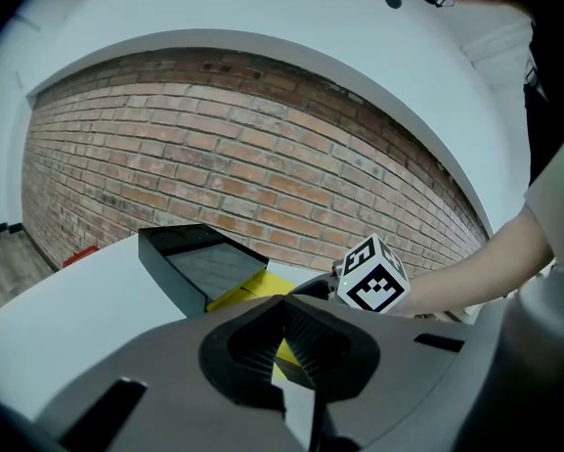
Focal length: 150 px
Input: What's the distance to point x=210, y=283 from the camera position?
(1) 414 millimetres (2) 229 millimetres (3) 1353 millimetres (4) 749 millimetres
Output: 2
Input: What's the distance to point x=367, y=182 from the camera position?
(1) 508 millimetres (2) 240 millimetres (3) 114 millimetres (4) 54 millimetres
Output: 1
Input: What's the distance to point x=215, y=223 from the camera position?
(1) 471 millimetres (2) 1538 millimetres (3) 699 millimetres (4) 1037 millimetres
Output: 1
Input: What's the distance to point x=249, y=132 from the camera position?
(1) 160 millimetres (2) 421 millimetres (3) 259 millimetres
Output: 2
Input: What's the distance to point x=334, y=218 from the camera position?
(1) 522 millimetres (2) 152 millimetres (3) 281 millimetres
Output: 1
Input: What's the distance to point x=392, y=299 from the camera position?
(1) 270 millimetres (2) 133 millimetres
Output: 2
